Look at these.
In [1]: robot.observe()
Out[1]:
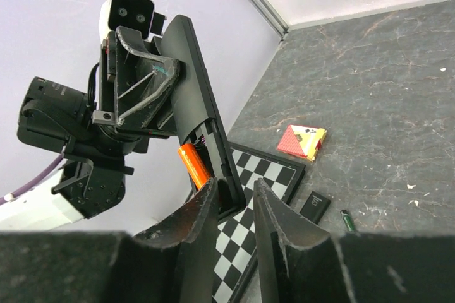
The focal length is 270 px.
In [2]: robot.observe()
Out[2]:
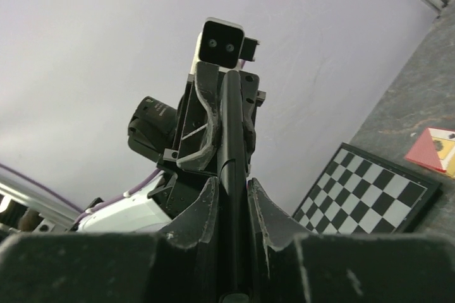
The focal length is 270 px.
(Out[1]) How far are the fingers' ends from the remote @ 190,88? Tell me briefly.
Approximately 7.0 centimetres.
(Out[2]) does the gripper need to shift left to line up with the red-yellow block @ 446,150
no
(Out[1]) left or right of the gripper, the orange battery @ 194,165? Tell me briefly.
Should be left.
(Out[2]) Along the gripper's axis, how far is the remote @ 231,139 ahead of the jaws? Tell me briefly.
I'd say 2.0 centimetres.
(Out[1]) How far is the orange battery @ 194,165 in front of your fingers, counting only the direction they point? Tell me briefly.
It's 1.3 centimetres.
